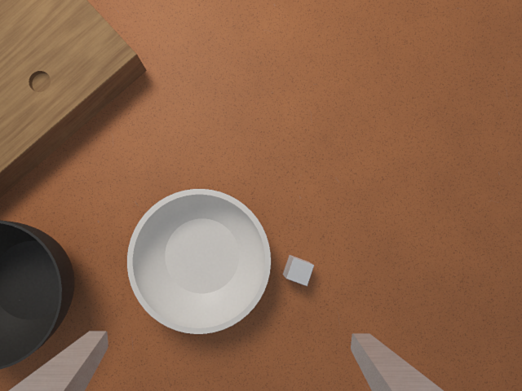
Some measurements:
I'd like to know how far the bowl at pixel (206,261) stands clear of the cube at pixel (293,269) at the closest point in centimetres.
Approx. 2.1cm.
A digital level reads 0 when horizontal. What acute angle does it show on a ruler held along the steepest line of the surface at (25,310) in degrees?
Approx. 0 degrees.
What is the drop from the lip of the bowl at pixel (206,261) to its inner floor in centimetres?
Approx. 2.8cm.
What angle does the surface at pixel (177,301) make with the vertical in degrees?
Approx. 49 degrees.
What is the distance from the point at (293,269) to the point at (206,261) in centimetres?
Approx. 8.2cm.
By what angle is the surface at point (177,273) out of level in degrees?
Approx. 0 degrees.
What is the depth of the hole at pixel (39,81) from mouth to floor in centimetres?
Approx. 0.5cm.
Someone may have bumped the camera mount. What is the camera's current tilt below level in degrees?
Approx. 83 degrees.
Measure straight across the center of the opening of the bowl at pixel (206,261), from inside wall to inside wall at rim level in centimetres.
Approx. 11.6cm.
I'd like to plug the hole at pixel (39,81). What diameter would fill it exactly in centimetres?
Approx. 2.0cm.
